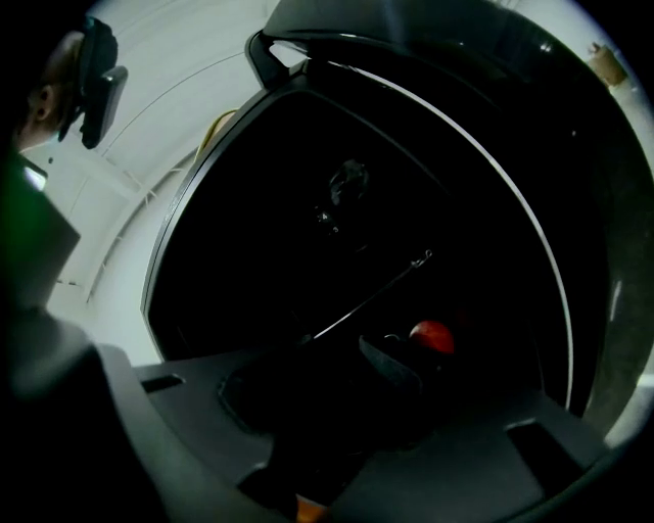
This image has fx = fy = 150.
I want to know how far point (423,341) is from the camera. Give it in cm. 20 cm
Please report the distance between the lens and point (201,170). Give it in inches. 3 in
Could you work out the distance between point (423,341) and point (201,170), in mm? 331 mm
